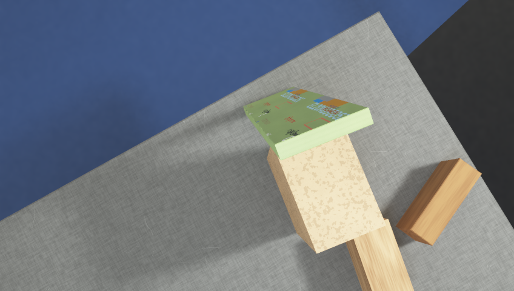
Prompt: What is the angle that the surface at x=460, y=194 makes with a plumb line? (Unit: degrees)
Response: Approx. 90°.

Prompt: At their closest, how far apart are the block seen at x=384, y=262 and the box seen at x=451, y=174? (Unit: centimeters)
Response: Approx. 2.1 cm.

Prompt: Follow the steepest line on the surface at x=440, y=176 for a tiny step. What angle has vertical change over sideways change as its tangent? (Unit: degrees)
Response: Approx. 90°.

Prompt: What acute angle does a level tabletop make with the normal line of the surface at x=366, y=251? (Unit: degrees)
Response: Approx. 90°.

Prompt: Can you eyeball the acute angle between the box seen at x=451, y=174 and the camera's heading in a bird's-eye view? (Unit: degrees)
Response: Approx. 37°.

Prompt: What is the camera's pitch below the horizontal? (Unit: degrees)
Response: Approx. 84°.

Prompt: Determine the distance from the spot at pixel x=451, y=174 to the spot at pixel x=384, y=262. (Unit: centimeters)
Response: Approx. 12.2 cm.

